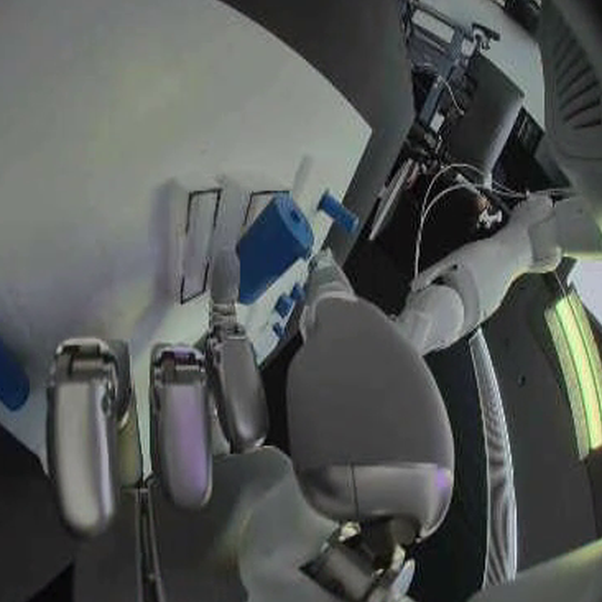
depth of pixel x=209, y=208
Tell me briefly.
Estimated at 9.3 centimetres.
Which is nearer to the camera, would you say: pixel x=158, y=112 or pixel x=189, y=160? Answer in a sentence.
The closer one is pixel x=158, y=112.
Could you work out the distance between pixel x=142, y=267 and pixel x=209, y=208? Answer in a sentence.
That's roughly 4.0 centimetres.
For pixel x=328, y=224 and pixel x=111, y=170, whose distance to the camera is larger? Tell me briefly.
Probably pixel x=328, y=224.
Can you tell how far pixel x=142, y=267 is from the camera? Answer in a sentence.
That's 8.7 centimetres.
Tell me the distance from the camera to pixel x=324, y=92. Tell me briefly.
Around 13.5 centimetres.
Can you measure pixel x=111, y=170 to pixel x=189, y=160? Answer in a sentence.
They're about 3.5 centimetres apart.
